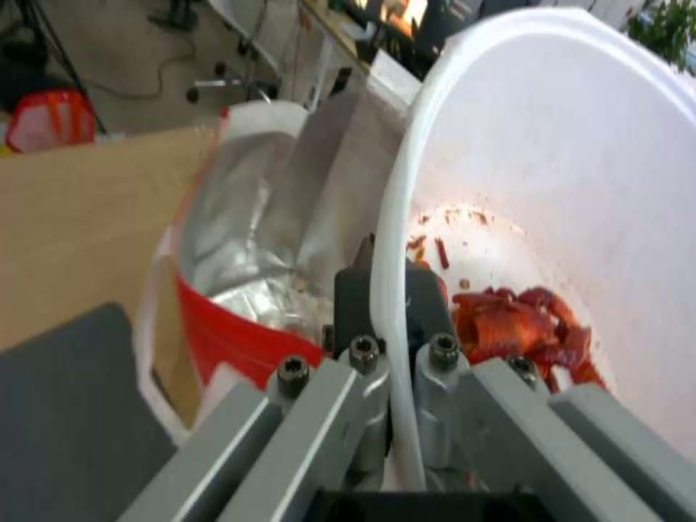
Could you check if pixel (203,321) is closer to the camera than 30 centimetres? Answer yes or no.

yes

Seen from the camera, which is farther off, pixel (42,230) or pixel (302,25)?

pixel (302,25)

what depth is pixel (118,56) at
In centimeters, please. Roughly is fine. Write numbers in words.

two hundred centimetres

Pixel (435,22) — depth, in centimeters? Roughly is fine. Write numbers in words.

one hundred thirty-one centimetres

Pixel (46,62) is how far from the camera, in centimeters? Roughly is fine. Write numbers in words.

one hundred sixty-seven centimetres

